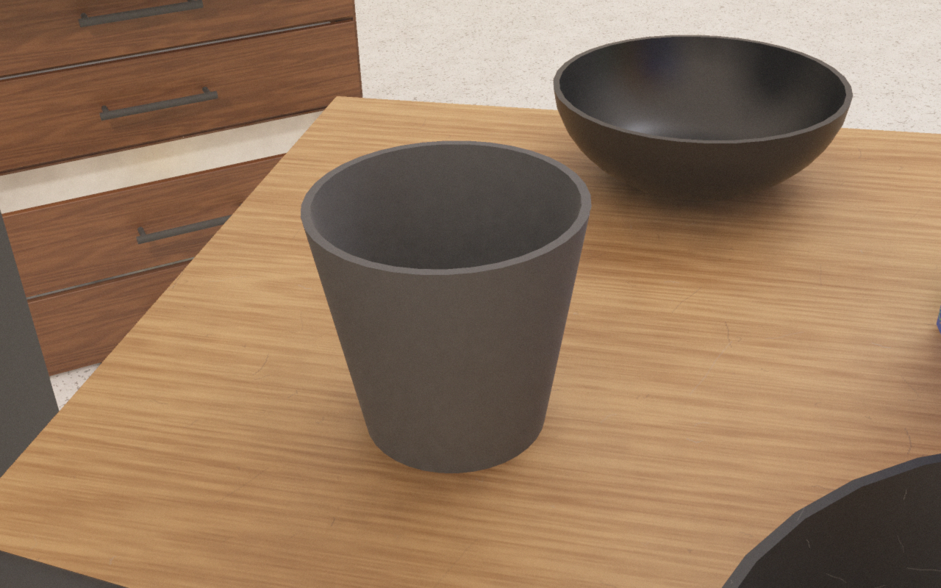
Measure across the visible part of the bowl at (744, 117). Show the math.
Actual size: about 12.4 cm
Edge pixels: (561, 117), (845, 117)
Size in the image = 845 - 561 = 284 px
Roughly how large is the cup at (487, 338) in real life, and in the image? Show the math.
Actual size: about 11.0 cm
Edge pixels: (425, 142), (523, 451)
Size in the image = sqrt((523 - 425)^2 + (451 - 142)^2) = 324 px
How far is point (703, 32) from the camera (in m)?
2.693
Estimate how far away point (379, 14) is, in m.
2.892
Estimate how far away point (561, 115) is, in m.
0.502
